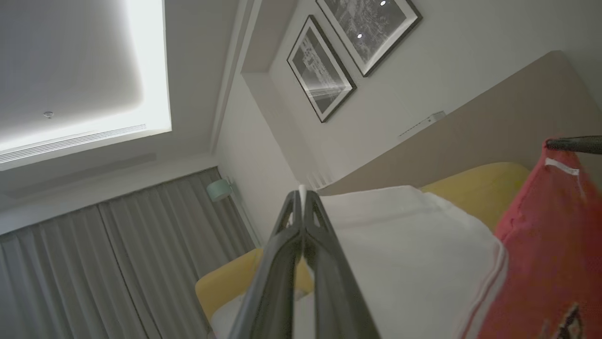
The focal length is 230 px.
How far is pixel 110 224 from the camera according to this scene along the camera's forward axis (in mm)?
2718

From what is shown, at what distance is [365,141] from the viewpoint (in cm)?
155.3

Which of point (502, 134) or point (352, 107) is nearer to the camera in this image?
point (502, 134)

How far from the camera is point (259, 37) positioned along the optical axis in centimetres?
177.7

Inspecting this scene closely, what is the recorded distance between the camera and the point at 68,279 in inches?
92.99

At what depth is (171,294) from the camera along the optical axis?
272.2 centimetres

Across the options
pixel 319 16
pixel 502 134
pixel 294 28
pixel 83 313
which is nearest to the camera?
pixel 502 134

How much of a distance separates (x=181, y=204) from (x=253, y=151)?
5.115 feet

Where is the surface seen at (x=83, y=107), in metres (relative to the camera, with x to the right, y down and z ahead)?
(-1.938, -0.646, 1.961)

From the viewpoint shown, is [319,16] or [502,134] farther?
[319,16]

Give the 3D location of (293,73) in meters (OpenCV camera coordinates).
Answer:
(-0.061, -0.884, 1.902)

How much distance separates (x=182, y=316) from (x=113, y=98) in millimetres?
2486

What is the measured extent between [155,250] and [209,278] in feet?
3.097

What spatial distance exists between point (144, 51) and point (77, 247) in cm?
232.3

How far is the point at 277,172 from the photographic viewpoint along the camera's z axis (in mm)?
2037

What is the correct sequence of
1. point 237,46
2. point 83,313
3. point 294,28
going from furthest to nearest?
point 83,313, point 237,46, point 294,28

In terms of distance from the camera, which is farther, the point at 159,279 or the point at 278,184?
the point at 159,279

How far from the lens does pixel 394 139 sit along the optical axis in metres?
1.377

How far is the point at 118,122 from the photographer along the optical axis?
230.1cm

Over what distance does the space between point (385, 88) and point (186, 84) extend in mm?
1836

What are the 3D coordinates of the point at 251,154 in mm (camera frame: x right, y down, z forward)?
(-499, -260, 2354)

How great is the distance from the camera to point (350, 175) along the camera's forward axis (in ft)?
4.470

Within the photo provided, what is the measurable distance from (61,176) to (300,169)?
2.714 meters
